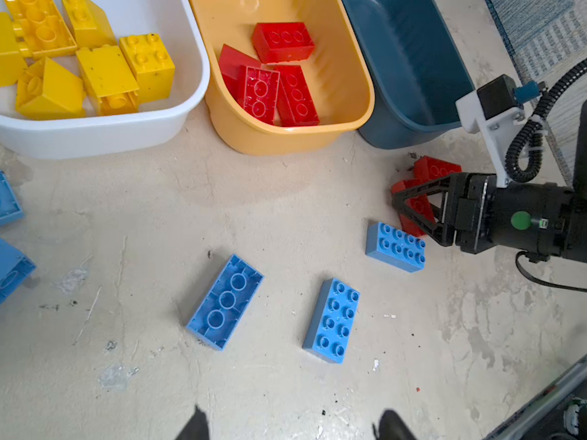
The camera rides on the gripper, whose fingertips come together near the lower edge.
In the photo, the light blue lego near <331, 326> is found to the right of the gripper.
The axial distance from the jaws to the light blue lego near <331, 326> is 0.164 meters.
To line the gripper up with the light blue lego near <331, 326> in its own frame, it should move 0.028 meters right and 0.111 meters down.
